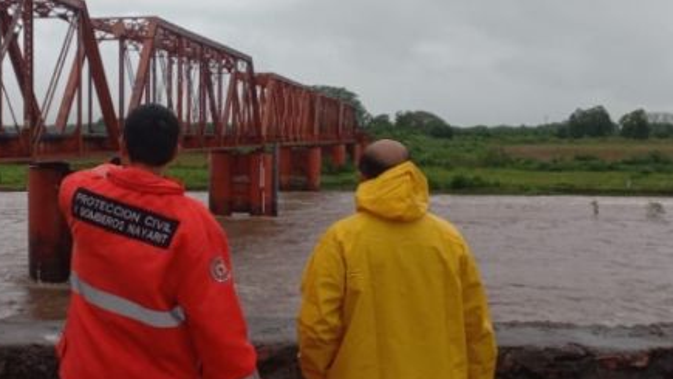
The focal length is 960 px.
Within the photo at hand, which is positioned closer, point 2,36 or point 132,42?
point 2,36

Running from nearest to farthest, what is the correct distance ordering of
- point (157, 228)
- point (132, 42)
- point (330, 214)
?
point (157, 228)
point (132, 42)
point (330, 214)

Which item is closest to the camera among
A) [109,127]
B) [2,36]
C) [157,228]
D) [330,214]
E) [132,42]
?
[157,228]

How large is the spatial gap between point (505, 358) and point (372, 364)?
0.83 metres

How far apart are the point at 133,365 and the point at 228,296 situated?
30cm

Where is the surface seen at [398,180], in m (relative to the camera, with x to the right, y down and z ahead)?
(0.16, -0.03, 2.67)

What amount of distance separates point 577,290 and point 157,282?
1720cm

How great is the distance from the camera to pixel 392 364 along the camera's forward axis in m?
2.67

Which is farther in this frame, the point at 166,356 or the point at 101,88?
the point at 101,88

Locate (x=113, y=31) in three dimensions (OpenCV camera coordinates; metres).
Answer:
(-6.12, -4.34, 25.86)

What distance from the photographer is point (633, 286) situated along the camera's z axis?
19.5 metres

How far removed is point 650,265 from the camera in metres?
23.0

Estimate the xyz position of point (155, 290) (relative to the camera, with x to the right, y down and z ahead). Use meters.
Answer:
(-0.45, 0.25, 2.37)

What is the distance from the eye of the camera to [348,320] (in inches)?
105

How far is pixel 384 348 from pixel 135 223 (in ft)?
2.52

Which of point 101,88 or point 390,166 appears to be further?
point 101,88

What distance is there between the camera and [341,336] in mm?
2691

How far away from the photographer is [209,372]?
240 centimetres

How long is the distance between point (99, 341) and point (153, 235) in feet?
1.03

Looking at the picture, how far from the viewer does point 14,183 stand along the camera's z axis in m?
48.6

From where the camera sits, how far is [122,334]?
2.41 meters

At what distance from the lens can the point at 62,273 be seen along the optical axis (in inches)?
716

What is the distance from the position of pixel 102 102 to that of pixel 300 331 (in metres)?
18.7
